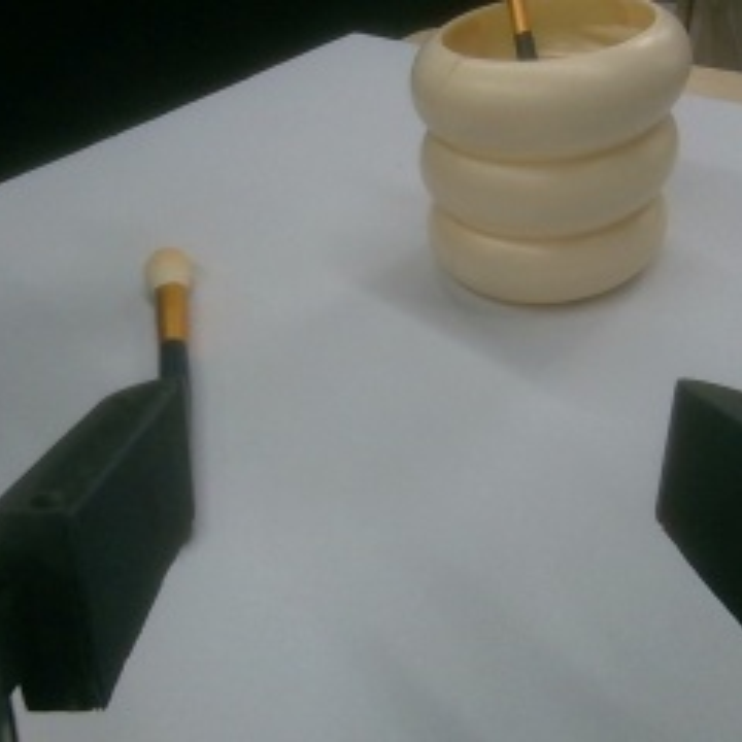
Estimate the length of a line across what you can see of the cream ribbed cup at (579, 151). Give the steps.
True size ≈ 9.5 cm
Opposite edges: (422, 151), (675, 151)
Apparent size = 675 − 422 = 253 px
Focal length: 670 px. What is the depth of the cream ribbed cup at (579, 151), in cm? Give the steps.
Distance from the camera = focal length × true size ÷ apparent size = 670 × 9.5 ÷ 253 = 25.2 cm
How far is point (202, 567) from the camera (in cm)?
21.3
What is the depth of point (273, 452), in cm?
24.5
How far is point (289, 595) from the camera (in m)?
0.20
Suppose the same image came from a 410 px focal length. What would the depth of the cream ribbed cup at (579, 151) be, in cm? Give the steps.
Distance from the camera = focal length × true size ÷ apparent size = 410 × 9.5 ÷ 253 = 15.4 cm
